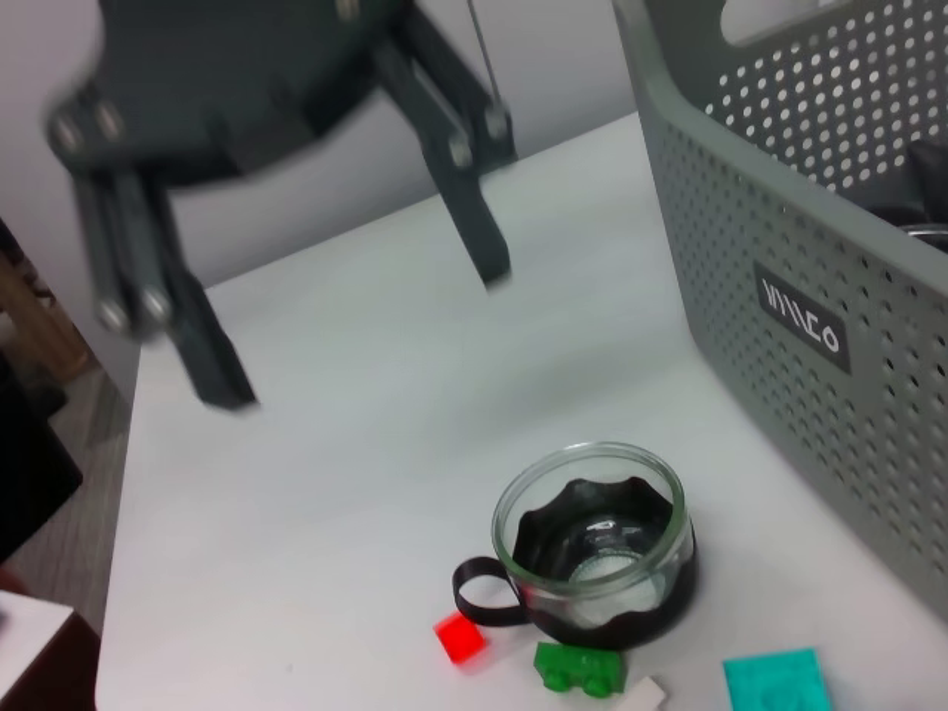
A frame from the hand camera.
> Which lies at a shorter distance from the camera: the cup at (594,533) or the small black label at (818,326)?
The small black label.
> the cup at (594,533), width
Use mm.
About 77 millimetres.
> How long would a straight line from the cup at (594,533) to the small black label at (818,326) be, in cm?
About 13.3 centimetres.
